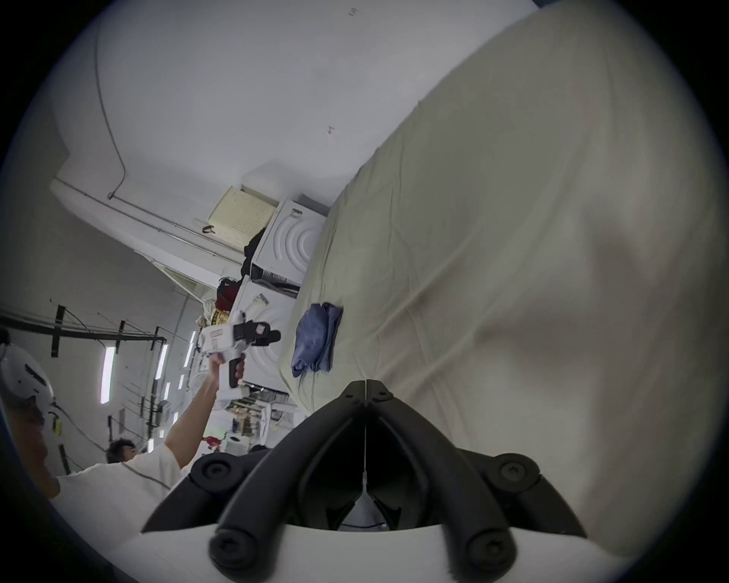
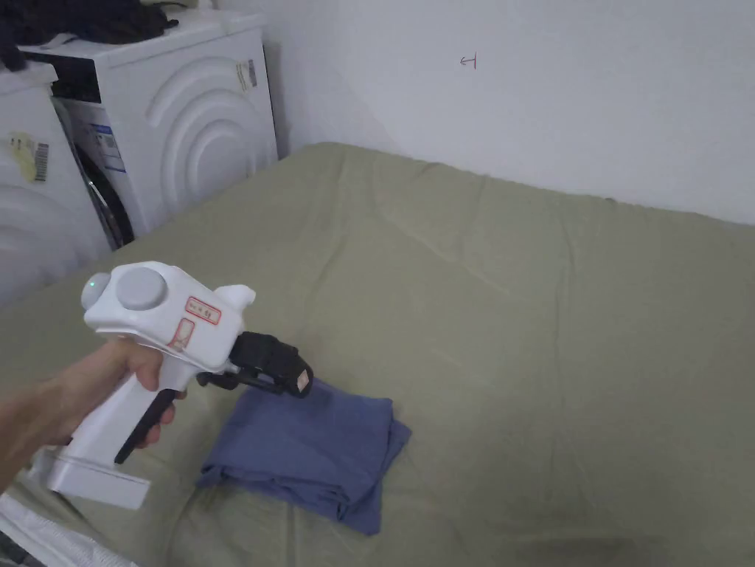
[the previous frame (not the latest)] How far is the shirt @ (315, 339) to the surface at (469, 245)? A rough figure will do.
About 16 inches.
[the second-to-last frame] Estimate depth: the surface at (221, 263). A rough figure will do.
About 72 inches.
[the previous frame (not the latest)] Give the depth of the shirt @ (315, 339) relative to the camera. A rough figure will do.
About 19 inches.
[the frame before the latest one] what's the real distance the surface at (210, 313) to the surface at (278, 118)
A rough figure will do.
About 52 inches.
